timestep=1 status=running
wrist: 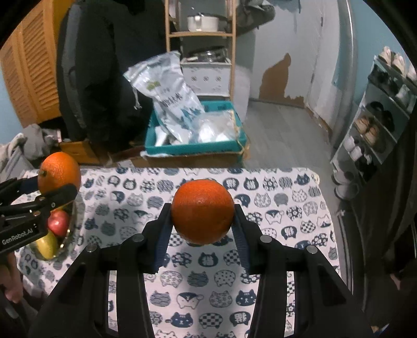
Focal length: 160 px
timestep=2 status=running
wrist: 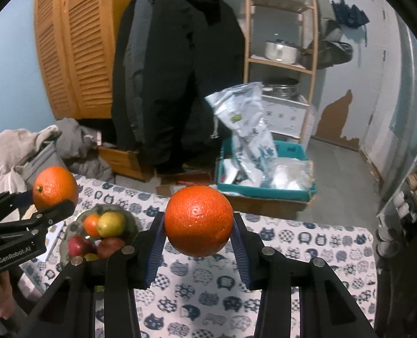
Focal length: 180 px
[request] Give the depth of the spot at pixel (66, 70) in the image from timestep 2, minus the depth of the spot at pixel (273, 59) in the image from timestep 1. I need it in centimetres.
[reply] -53.5cm
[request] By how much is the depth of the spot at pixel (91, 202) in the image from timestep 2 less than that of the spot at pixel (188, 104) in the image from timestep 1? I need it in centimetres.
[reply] 14.0cm
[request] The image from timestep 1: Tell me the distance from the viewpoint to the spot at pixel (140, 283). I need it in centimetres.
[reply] 4.7cm
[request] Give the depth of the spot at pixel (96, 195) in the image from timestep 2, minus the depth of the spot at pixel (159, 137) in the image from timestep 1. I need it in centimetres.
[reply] -11.7cm
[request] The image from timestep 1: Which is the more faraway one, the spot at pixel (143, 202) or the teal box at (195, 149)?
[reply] the teal box at (195, 149)
